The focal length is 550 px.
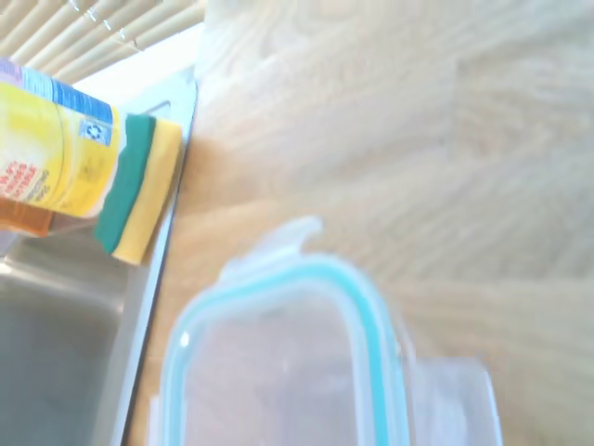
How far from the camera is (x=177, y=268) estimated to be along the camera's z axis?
0.400m

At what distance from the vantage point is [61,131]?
46.8 centimetres

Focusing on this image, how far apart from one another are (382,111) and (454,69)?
43 millimetres

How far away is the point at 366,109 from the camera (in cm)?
30.8

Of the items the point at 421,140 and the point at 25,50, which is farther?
the point at 25,50

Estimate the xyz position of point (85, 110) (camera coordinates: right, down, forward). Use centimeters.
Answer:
(-19.2, -10.2, 49.3)

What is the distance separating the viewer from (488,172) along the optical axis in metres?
0.241

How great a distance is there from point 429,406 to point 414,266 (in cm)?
6.1

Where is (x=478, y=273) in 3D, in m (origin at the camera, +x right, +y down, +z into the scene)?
(0.072, 0.020, 0.231)

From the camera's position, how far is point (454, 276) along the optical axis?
239 millimetres

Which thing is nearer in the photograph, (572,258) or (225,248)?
(572,258)

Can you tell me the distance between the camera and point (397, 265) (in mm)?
262

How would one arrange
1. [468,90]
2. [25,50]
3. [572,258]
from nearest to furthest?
[572,258] → [468,90] → [25,50]

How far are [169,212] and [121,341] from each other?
102 mm

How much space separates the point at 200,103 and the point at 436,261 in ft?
0.878

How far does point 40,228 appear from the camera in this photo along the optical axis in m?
0.600

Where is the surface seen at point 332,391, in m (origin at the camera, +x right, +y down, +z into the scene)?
(0.013, 0.077, 0.259)

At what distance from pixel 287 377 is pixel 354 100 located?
156 millimetres

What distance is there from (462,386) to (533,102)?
0.396ft

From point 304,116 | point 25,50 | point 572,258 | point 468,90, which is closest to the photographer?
point 572,258

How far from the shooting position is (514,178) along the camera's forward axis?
232 mm

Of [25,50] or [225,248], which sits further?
[25,50]

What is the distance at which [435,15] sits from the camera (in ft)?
0.948
